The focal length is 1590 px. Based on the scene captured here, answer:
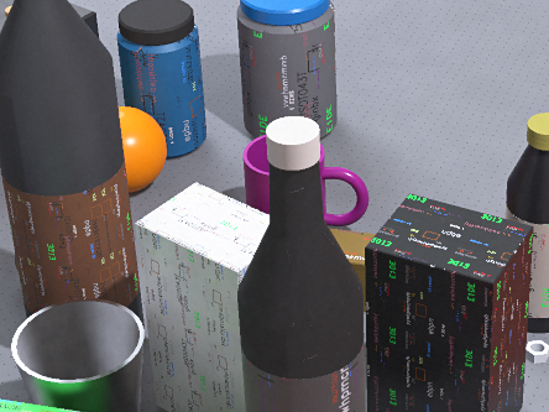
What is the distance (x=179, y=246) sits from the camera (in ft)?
3.429

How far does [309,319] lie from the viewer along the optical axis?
92.7 cm

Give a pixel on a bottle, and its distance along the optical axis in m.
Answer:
[303,334], 0.930 m

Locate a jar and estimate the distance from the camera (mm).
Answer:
(287, 51), 1374 mm

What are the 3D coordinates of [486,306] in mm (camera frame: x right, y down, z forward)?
(135, 64, 1012)

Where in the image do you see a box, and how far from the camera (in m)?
(446, 327), 1.039 m

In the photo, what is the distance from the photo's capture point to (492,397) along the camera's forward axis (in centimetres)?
106.3

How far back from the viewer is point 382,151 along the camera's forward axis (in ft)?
4.671

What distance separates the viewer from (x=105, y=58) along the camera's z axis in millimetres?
1096

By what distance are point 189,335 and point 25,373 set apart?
11.3 cm

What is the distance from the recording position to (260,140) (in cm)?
130.2

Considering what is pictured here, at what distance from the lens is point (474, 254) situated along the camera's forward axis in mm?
1025

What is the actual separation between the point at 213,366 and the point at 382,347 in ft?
0.381

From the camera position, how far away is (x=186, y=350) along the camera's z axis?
1099 millimetres

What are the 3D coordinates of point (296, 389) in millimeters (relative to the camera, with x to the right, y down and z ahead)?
(13, 110, 954)
